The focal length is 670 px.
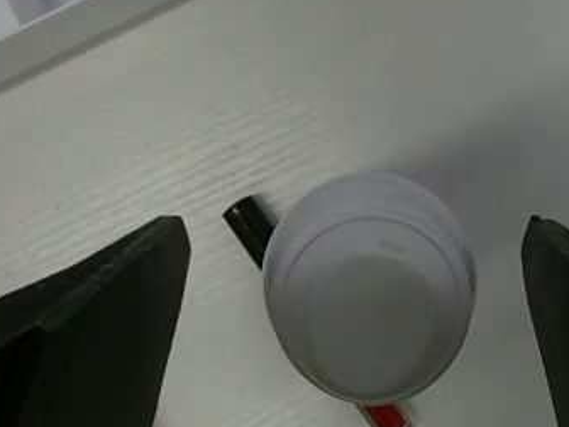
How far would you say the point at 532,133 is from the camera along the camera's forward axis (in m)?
0.239

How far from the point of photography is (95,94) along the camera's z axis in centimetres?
25.7

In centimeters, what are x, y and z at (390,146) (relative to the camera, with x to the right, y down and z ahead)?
(4.0, -2.5, 24.6)

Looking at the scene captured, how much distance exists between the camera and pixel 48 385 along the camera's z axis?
9.1 centimetres

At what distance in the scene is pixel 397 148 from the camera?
0.245m

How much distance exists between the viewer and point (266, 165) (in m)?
0.252

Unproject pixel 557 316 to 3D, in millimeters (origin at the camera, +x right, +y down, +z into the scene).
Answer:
(50, 19, 121)

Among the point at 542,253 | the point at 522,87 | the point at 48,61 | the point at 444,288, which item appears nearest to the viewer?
the point at 444,288

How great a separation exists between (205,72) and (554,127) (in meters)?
0.132

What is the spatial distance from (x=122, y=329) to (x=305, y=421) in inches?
6.14

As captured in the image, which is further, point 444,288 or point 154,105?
point 154,105

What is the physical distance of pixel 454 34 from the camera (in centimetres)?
24.0

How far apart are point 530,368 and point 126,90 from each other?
0.601 ft

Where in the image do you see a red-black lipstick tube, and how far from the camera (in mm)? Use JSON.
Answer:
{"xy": [248, 224], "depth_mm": 244}

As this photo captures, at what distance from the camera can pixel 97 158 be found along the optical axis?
0.850 feet

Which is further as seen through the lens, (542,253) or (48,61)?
(48,61)

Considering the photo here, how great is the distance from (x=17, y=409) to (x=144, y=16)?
197mm

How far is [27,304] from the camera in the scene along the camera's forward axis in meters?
0.101

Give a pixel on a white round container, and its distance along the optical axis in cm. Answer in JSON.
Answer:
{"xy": [366, 285], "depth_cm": 10.4}
